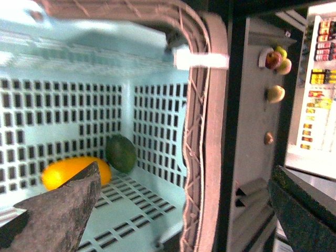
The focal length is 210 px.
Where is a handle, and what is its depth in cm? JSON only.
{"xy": [209, 131], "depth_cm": 14.0}
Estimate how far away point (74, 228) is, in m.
0.080
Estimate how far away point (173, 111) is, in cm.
37.9
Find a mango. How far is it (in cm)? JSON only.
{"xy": [63, 170], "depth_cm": 34.5}
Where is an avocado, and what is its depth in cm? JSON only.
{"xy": [120, 153], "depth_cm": 40.2}
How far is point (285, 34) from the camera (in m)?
1.158
